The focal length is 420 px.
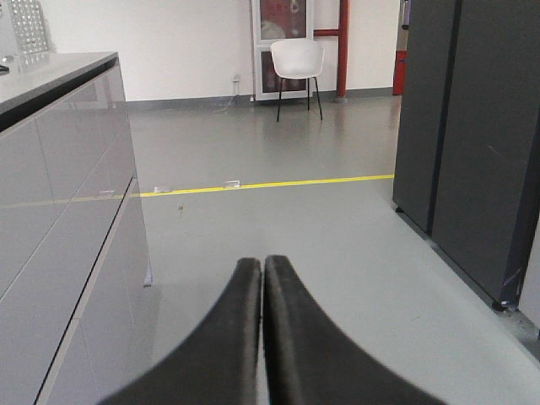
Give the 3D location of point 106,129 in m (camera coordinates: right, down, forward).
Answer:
(-0.402, -0.142, 1.099)

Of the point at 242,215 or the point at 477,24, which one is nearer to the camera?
the point at 477,24

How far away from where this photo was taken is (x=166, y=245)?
1962 mm

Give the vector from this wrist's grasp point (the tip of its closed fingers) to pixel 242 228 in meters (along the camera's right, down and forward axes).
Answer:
(-0.088, 0.193, 1.971)

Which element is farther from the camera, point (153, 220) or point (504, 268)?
point (153, 220)

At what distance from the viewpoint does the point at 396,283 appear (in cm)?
163.0

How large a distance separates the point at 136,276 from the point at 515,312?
1.29 meters

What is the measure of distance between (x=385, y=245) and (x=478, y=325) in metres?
0.55

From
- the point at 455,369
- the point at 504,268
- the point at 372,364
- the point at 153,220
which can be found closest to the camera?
the point at 372,364

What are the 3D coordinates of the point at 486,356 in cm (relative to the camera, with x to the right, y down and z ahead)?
(69.0, 52.7, 128.3)

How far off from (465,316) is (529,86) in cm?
77.8

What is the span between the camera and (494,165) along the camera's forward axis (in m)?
1.42

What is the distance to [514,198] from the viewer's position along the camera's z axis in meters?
1.33

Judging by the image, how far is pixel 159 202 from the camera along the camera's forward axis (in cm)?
243.2

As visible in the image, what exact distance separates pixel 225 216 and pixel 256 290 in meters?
2.14

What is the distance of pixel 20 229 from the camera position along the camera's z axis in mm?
591

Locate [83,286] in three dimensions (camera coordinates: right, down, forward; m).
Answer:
(-0.347, 0.203, 0.830)

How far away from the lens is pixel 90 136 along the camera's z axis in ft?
3.13

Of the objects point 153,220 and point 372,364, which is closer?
point 372,364

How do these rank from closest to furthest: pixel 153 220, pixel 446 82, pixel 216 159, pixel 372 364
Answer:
pixel 372 364, pixel 446 82, pixel 153 220, pixel 216 159

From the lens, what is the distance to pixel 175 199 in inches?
96.96

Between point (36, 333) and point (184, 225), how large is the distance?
59.83 inches

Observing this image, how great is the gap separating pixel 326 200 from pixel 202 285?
993mm

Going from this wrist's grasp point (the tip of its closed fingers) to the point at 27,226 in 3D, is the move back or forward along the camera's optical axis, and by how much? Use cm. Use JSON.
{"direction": "forward", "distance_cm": 49.0}

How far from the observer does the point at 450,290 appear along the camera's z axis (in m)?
1.58

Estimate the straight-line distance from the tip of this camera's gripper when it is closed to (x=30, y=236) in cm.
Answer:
60.6

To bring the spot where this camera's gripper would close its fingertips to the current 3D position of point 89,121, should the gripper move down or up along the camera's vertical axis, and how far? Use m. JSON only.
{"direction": "up", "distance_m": 0.172}
